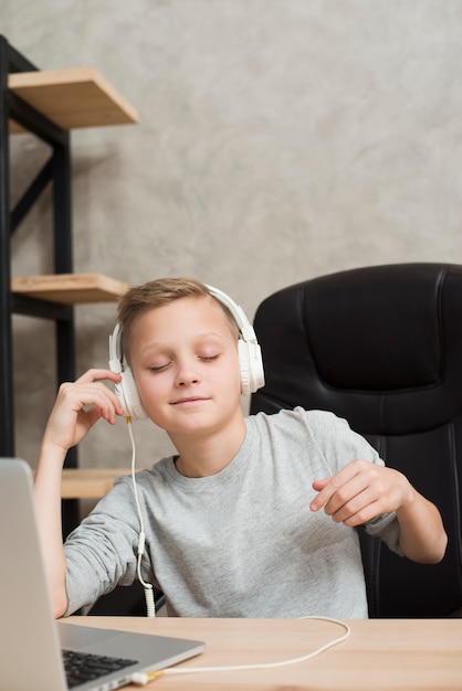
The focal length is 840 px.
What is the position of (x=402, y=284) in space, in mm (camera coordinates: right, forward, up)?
(312, 1530, 111)

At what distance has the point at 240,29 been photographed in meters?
2.47

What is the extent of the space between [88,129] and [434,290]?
1.49 metres

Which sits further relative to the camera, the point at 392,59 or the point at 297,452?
the point at 392,59

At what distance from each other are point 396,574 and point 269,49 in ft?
5.28

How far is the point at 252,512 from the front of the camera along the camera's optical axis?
1.26 m

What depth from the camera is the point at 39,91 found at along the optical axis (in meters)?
2.24

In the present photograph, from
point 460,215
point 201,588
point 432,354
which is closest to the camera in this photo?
point 201,588

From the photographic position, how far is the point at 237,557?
4.03 feet

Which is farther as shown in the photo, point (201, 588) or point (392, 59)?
point (392, 59)

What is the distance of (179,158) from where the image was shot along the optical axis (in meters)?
2.52

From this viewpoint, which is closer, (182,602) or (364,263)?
(182,602)

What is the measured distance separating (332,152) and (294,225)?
0.23 metres

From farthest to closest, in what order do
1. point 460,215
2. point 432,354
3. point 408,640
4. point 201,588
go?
point 460,215
point 432,354
point 201,588
point 408,640

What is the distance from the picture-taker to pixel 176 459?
1.37 m

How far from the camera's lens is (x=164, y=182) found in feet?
8.32

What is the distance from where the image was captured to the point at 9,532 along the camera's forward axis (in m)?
0.62

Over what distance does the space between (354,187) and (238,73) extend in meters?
0.49

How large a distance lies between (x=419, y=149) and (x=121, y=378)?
4.58 feet

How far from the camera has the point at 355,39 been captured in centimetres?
238

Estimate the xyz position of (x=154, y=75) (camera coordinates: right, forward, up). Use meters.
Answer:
(-0.23, 2.54, 0.81)

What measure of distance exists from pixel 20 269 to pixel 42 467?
61.0 inches

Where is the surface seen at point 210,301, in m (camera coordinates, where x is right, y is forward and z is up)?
(-0.03, 1.35, 0.07)
